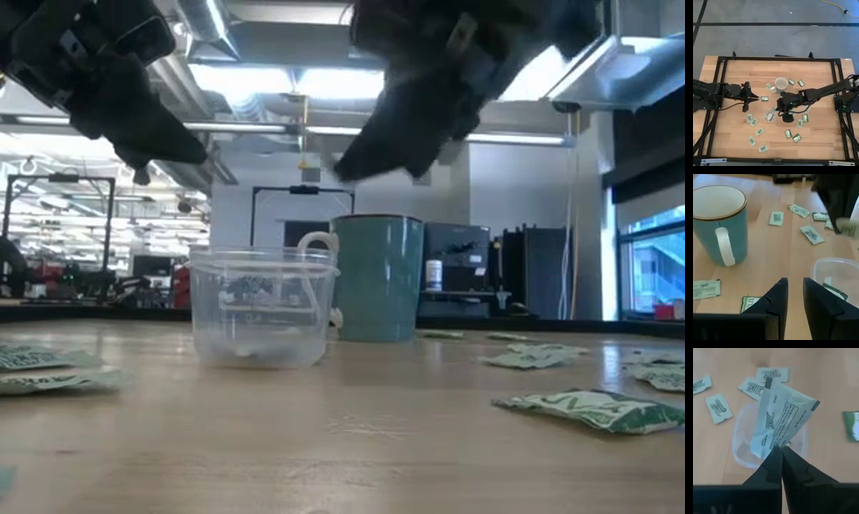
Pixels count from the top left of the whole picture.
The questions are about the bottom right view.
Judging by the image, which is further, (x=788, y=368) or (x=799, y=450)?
(x=788, y=368)

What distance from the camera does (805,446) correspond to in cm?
22.4

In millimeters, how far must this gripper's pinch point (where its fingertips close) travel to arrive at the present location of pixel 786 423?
25

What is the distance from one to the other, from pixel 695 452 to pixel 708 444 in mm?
23

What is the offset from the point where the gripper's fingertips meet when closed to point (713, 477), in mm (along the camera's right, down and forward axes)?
(-93, 49, 99)

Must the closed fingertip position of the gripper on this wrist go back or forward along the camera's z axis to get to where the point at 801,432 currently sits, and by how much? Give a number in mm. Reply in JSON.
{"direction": "forward", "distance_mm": 124}

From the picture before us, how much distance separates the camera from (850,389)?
0.262 m

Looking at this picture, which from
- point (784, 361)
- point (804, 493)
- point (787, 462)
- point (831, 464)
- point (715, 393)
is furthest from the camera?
point (784, 361)

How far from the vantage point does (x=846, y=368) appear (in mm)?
281

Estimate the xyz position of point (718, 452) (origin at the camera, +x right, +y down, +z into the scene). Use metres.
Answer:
(-0.088, 0.033, 0.224)

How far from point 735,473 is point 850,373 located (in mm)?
263

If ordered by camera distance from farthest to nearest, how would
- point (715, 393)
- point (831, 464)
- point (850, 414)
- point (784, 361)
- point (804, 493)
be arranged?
point (784, 361)
point (715, 393)
point (850, 414)
point (831, 464)
point (804, 493)

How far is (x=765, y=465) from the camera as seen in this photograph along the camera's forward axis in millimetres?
74

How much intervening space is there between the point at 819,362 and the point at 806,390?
2.77 inches

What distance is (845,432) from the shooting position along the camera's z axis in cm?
23.0

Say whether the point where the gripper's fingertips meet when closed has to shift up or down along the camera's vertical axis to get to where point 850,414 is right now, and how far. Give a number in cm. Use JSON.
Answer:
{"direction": "up", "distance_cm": 4.5}

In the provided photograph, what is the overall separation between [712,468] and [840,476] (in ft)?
0.589

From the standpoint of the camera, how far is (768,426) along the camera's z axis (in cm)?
12.1

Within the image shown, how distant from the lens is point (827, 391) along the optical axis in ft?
0.861

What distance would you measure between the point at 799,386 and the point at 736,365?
137 mm

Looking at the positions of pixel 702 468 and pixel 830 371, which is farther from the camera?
pixel 830 371

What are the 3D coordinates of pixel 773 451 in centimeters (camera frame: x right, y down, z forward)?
(-0.2, 1.3, 9.5)

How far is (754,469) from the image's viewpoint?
212 millimetres

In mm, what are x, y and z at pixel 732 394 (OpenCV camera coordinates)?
(-80, -67, 269)

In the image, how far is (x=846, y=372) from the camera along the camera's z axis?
0.277 meters

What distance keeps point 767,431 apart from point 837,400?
17.7cm
